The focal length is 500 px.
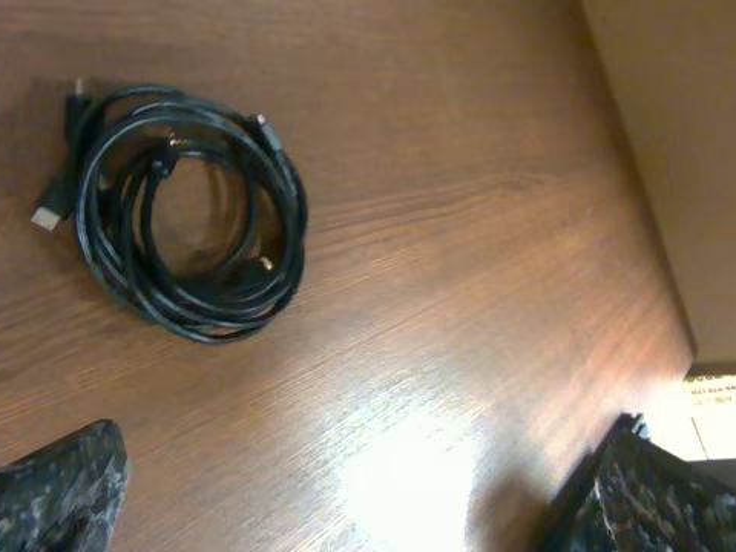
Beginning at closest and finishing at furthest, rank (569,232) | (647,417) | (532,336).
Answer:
(532,336), (569,232), (647,417)

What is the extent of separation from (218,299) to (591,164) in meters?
0.64

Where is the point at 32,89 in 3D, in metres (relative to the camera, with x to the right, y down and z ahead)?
(-0.178, -0.099, 0.264)

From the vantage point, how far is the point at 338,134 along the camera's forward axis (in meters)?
0.41

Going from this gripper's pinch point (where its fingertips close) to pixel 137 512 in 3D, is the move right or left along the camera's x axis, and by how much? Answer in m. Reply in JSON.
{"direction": "left", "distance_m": 0.119}

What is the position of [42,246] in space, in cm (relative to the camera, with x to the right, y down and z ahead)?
(-16.5, -1.5, 25.2)

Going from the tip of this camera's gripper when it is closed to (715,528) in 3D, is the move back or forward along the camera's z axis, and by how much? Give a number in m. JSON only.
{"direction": "back", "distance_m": 0.028}

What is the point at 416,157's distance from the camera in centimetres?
46.5

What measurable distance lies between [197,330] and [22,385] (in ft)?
0.28

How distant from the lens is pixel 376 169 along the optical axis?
1.395 feet

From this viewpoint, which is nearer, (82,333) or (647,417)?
(82,333)

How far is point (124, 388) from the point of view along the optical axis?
0.865ft

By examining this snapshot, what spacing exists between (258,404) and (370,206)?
184 millimetres

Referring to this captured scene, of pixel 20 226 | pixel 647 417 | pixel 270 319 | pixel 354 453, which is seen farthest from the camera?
pixel 647 417

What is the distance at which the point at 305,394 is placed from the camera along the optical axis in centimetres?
33.5

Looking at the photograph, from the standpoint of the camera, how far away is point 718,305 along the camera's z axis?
858mm

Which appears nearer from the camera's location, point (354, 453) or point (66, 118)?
point (66, 118)

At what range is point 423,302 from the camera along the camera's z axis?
1.412ft

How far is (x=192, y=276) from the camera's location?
30.1 centimetres

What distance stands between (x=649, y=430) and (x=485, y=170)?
17.45 inches

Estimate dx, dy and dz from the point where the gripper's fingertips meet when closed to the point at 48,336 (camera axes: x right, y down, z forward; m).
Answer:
(-0.158, -0.004, 0.151)

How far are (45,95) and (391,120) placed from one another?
273 millimetres

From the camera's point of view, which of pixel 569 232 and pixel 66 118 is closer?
pixel 66 118

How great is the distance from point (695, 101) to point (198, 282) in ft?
2.83

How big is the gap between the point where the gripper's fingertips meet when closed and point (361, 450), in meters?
0.28

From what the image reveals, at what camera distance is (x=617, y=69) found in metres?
0.86

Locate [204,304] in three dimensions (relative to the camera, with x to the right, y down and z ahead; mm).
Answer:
(-91, 16, 277)
